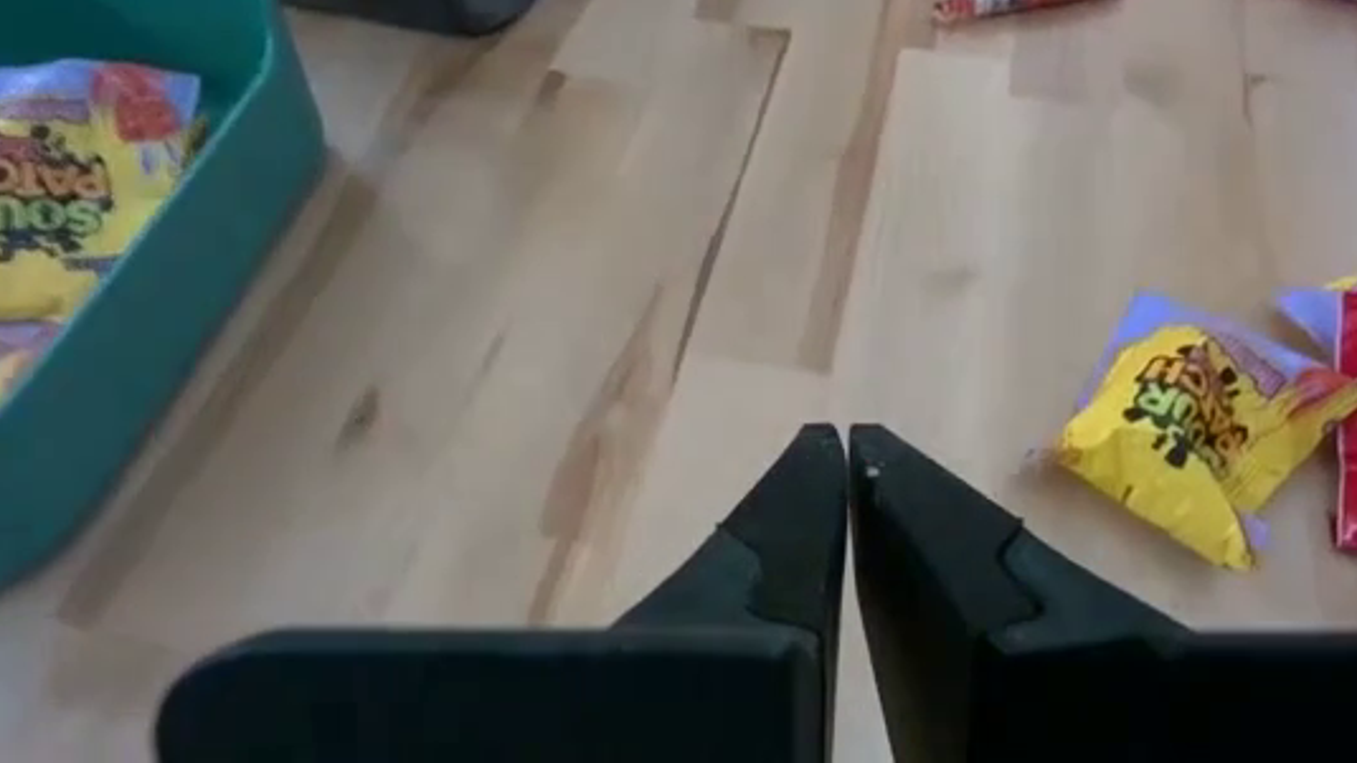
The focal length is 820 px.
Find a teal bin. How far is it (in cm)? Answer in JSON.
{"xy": [44, 6], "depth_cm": 27.6}
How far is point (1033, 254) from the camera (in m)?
0.27
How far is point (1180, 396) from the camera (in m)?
0.20
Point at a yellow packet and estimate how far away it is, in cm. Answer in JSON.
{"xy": [1211, 409], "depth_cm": 21.0}
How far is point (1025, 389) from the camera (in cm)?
23.7
